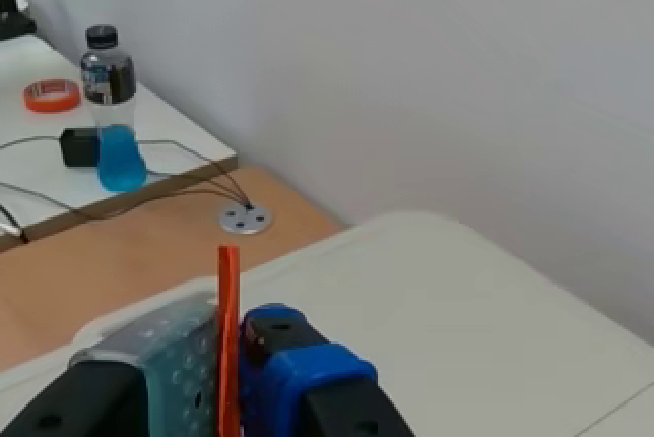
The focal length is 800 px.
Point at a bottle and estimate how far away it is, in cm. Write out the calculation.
Pixel: (104, 68)
Endpoints: (102, 26), (122, 189)
Size in pixels = √((122 − 102)² + (189 − 26)²) = 164 px
Physical size ≈ 22.9 cm
Depth = focal length × physical size / size in pixels = 800 × 22.9 / 164 = 111.7 cm
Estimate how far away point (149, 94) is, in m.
1.377
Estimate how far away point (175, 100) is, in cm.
134.7
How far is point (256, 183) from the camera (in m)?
1.175
